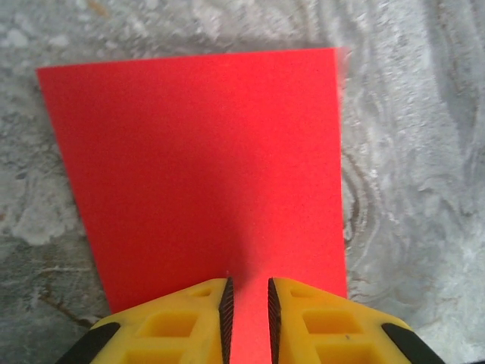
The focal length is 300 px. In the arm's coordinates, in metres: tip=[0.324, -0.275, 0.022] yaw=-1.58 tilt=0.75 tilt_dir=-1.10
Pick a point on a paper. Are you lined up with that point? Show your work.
Paper: pixel (197, 159)
Where the gripper would land if lowered straight down: (245, 291)
Gap right in the picture ~ -0.018 m
Gap up in the picture ~ 0.043 m
Picture right, in the arm's axes = (cos(yaw), sin(yaw)) = (cos(-1.58), sin(-1.58)) = (-0.009, -1.000)
Picture up, in the arm's axes = (-sin(yaw), cos(yaw)) = (1.000, -0.009)
Move = gap right * picture right + gap up * picture up = -0.018 * (-0.009, -1.000) + 0.043 * (1.000, -0.009) = (0.043, 0.018) m
Target = tip + move = (0.324, -0.275) + (0.043, 0.018) = (0.367, -0.257) m
Length of the move = sqrt(0.043**2 + 0.018**2) = 0.047 m
Lined up (within 0.02 m)? 0.047 >= 0.02, so no
